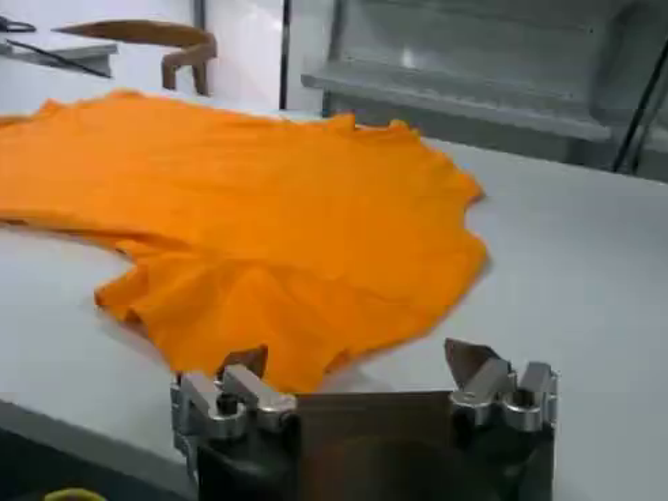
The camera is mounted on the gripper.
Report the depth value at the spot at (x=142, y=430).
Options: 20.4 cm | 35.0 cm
20.4 cm
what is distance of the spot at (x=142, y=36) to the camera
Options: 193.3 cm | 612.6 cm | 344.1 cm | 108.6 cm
193.3 cm
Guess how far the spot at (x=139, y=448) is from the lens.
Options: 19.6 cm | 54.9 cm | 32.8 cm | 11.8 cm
19.6 cm
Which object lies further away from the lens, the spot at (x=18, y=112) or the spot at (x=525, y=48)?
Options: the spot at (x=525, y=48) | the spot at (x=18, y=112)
the spot at (x=525, y=48)
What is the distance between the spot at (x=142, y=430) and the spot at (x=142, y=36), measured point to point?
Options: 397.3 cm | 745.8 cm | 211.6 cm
211.6 cm
